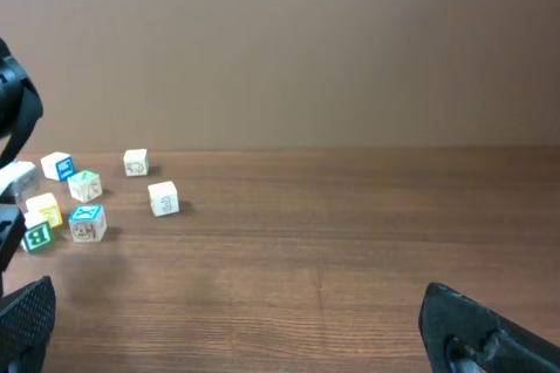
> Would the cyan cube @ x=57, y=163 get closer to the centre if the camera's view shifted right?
No.
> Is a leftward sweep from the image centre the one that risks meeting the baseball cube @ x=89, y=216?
Yes.
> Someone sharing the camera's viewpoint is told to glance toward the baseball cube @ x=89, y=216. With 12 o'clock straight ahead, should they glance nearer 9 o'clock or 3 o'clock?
9 o'clock.
